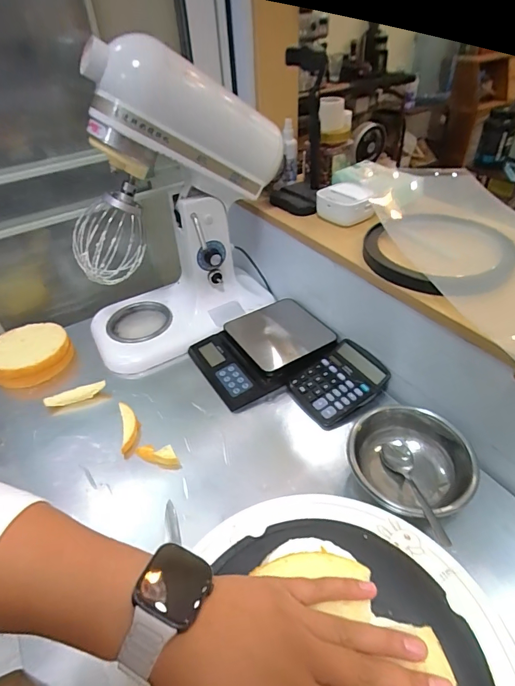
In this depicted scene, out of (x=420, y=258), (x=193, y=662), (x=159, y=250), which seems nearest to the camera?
(x=193, y=662)

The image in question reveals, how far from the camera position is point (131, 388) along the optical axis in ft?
2.432

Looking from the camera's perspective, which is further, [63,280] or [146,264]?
[63,280]

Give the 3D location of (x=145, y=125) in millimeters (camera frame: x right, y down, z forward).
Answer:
(-160, -311, 568)

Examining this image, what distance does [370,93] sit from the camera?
2034 millimetres

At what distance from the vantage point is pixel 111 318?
87.3 centimetres

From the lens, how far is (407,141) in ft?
7.613

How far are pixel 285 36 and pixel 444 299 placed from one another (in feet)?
1.729

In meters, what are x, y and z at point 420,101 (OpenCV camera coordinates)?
(0.932, -1.381, 2.277)

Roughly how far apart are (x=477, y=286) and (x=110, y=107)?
57.5 centimetres

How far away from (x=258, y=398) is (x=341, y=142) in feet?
1.735

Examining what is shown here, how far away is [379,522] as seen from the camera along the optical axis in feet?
1.229

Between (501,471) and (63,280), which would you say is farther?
(63,280)

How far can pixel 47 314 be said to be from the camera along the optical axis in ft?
2.978

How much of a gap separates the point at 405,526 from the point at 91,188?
3.656ft

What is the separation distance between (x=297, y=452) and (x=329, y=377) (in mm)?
141

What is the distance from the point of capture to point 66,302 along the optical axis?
38.38 inches

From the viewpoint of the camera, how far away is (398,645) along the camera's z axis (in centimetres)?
25.2

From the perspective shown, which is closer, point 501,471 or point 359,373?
point 501,471

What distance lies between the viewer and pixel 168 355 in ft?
2.542

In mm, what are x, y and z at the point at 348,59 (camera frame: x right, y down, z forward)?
(425, -1323, 1853)

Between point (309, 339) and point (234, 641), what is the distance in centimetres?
54.7

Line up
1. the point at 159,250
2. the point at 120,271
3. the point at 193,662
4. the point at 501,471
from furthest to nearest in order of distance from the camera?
the point at 159,250 → the point at 120,271 → the point at 501,471 → the point at 193,662
